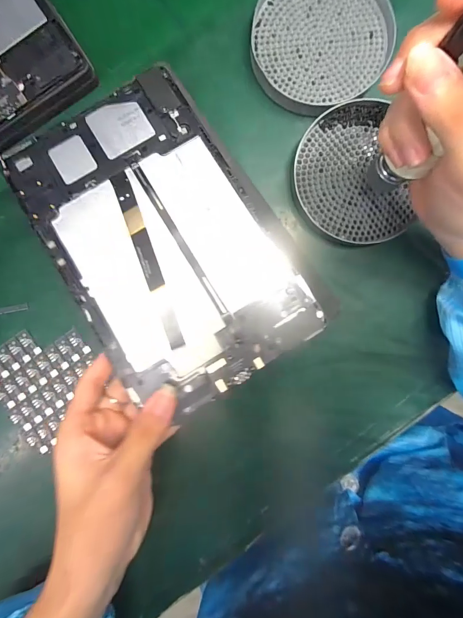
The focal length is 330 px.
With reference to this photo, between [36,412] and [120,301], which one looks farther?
[36,412]

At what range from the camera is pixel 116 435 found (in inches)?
10.43

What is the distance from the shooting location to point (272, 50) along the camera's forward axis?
26.9 cm

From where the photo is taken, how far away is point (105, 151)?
0.249m

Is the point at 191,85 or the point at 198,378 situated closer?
the point at 198,378

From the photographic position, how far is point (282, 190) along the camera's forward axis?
288 millimetres

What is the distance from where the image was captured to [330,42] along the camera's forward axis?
0.884ft

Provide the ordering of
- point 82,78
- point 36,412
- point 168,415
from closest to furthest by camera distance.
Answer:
point 168,415, point 82,78, point 36,412

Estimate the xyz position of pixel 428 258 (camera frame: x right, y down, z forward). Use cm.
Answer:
(16.8, -4.3, 28.4)

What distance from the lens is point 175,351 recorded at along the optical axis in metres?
0.243

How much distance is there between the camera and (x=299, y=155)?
0.277 m

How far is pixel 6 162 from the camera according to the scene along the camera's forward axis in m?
0.244

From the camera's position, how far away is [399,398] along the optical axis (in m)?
0.300

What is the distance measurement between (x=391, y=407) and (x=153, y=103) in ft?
1.064

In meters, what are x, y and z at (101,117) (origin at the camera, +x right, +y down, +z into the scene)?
(-0.103, -0.151, 0.252)

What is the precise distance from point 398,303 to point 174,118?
0.243 meters

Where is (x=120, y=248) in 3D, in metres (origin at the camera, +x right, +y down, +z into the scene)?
(-0.083, -0.045, 0.245)

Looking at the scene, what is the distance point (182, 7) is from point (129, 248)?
226mm

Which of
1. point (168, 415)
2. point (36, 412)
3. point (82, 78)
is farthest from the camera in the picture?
point (36, 412)

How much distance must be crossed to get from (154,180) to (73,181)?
2.49 inches

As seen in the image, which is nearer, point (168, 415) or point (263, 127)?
point (168, 415)

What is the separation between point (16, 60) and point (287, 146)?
0.234m
